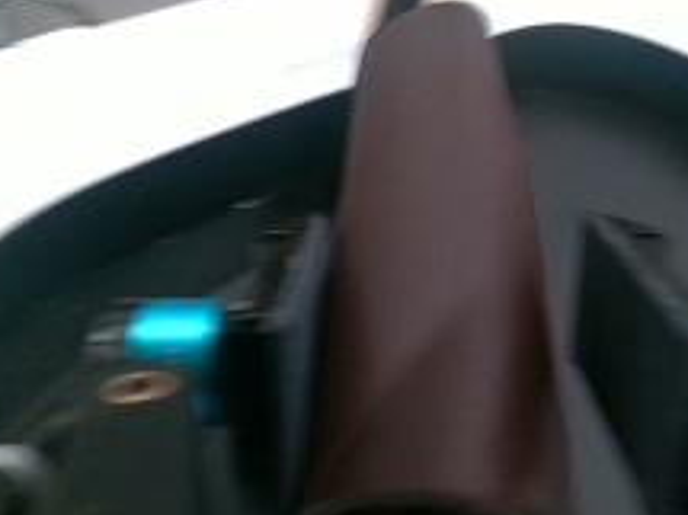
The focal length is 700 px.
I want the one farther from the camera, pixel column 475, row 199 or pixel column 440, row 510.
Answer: That's pixel column 475, row 199.
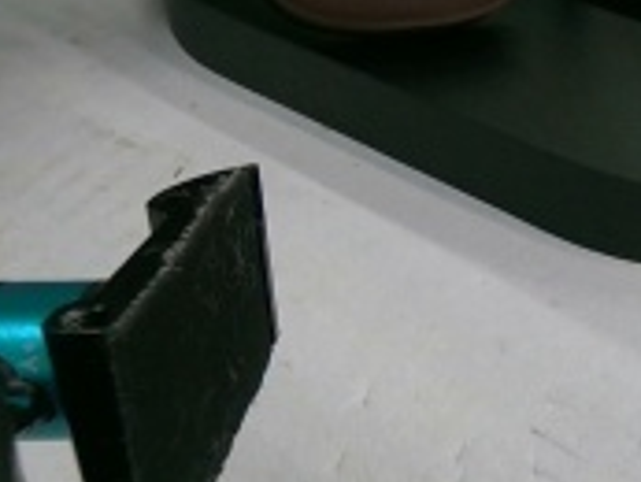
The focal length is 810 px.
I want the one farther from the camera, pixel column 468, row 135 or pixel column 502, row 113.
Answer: That's pixel column 502, row 113.
